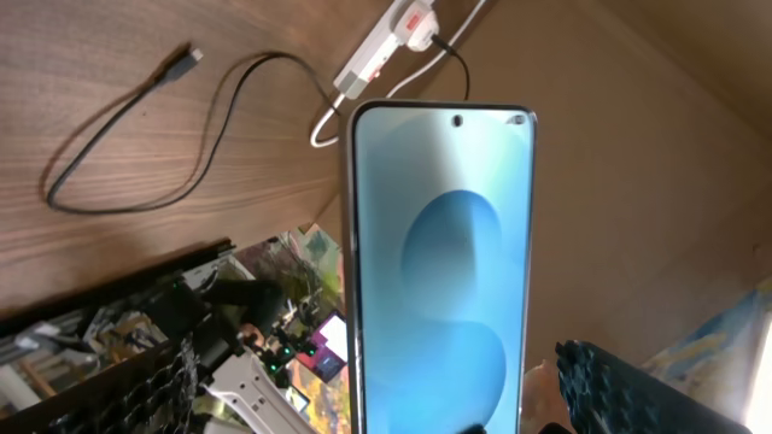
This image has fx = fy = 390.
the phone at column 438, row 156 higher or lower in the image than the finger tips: Higher
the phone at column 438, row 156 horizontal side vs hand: Right
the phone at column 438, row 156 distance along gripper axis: 4.1 centimetres
